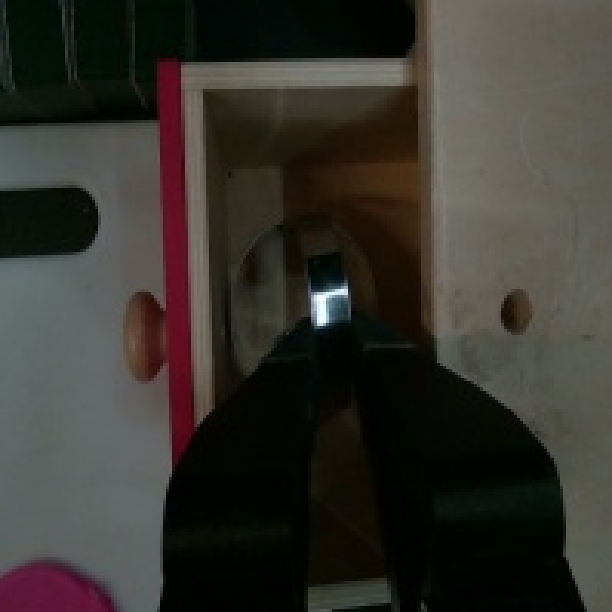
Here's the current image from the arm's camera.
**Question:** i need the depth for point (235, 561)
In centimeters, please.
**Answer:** 7 centimeters.

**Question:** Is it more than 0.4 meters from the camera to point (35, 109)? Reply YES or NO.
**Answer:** NO.

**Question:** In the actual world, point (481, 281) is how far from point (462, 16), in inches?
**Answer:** 2 inches.

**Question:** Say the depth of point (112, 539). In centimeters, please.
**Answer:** 22 centimeters.

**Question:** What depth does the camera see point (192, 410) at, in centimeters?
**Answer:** 13 centimeters.

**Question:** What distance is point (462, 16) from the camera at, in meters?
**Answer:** 0.12 meters.

